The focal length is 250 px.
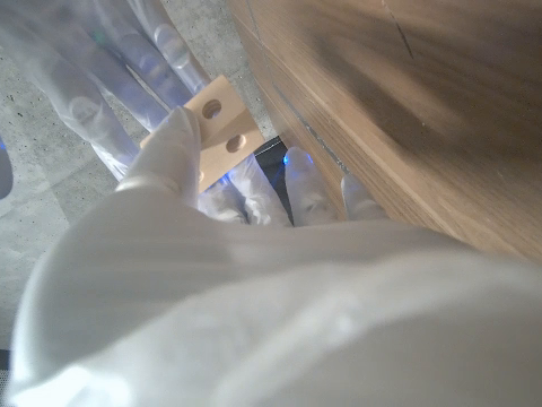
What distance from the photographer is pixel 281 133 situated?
75.6cm

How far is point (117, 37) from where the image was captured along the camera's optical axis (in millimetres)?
162

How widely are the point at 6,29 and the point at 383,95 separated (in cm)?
23.3

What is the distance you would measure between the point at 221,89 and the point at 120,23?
0.285 feet

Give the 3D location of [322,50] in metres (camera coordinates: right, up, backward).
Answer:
(0.052, 0.141, -0.257)

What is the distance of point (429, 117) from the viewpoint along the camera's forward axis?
0.522 feet

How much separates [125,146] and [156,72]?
5.5 cm

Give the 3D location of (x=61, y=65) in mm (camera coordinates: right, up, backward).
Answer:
(-120, 73, -146)

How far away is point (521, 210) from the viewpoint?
0.13m

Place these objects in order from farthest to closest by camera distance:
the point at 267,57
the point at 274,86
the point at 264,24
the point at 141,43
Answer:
the point at 274,86 → the point at 267,57 → the point at 264,24 → the point at 141,43

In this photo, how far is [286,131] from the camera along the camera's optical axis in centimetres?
65.4

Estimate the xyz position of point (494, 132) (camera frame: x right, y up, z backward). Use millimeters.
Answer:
(109, 32, -124)

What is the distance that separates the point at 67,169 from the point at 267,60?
650mm

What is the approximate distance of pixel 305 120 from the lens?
432mm

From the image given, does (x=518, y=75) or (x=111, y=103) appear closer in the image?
(x=518, y=75)

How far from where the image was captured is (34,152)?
26.40 inches

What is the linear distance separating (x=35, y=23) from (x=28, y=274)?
3.733ft

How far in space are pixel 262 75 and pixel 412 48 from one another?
1.693ft

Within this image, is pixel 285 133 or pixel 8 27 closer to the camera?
pixel 8 27

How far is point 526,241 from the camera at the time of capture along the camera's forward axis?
0.438ft

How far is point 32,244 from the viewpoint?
845mm

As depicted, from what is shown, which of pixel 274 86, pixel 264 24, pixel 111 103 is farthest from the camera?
pixel 111 103

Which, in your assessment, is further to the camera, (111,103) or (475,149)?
(111,103)
